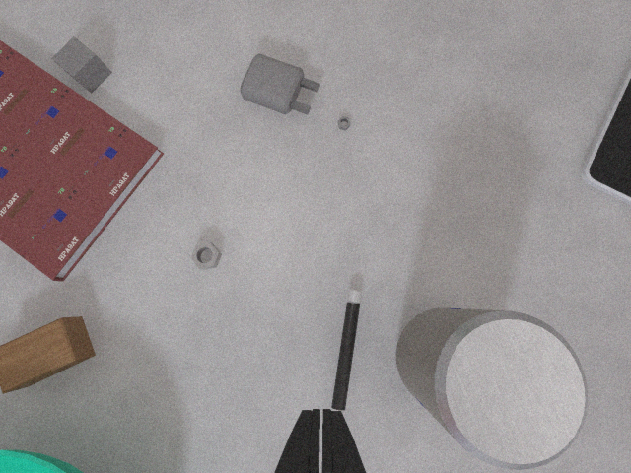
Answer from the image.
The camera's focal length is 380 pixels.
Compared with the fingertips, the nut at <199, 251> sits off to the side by 9.8 cm to the left.
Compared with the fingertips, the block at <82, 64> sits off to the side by 19.7 cm to the left.
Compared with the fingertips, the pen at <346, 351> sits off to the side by 1.7 cm to the right.
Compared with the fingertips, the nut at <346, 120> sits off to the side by 1.9 cm to the right.
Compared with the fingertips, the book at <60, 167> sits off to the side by 21.4 cm to the left.
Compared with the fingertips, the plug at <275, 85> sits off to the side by 3.9 cm to the left.
